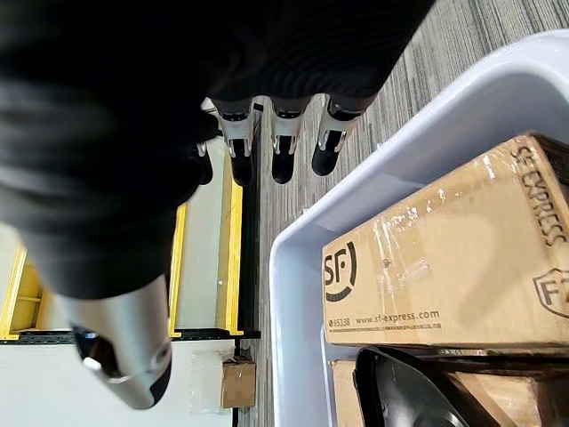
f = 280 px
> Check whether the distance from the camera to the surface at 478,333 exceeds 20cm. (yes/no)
no
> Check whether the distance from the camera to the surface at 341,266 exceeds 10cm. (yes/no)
yes
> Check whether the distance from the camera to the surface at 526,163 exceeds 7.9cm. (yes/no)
yes
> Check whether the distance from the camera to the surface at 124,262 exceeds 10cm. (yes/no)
no
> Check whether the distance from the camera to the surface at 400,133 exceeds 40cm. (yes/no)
no
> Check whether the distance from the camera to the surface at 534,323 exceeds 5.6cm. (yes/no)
yes
